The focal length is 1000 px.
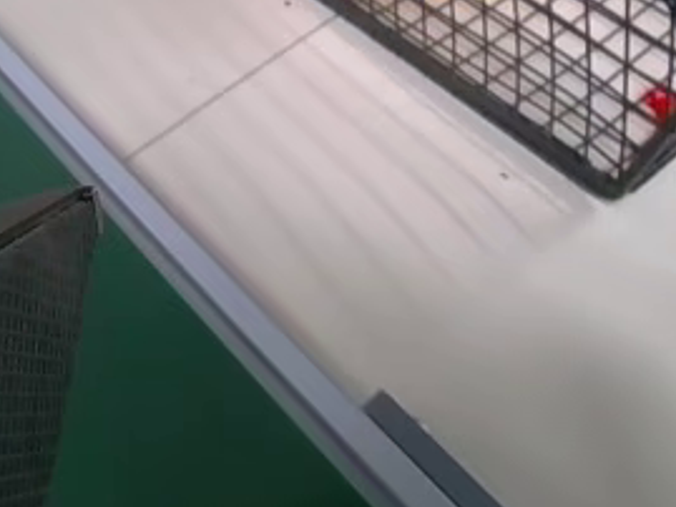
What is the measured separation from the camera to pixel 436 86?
290mm

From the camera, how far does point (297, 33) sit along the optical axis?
31.1 centimetres

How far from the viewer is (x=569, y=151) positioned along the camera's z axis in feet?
0.867

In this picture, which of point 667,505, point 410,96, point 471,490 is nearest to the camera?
point 471,490

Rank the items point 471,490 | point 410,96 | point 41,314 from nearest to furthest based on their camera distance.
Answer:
point 41,314 < point 471,490 < point 410,96

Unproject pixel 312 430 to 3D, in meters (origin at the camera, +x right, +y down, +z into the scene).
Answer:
(-0.004, 0.027, 0.155)

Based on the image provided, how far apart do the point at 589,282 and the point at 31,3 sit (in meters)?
0.215

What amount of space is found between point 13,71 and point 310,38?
123 mm

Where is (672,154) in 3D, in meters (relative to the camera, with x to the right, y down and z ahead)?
(0.088, -0.026, 0.259)

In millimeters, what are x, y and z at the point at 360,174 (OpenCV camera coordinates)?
(6, -23, 278)

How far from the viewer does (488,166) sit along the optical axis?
27.0 cm

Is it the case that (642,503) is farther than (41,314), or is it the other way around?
(642,503)

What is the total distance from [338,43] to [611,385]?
0.453 ft

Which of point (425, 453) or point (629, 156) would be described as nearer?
point (425, 453)

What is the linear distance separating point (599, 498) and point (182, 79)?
0.578ft

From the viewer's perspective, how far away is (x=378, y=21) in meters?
0.302

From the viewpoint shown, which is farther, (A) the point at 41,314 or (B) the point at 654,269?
(B) the point at 654,269

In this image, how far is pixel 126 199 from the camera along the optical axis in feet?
0.588

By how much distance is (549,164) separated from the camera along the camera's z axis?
0.873ft

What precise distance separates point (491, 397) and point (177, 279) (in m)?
0.093

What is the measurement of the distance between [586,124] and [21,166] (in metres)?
0.136

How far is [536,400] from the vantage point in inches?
9.08

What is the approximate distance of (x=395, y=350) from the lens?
24.5 centimetres
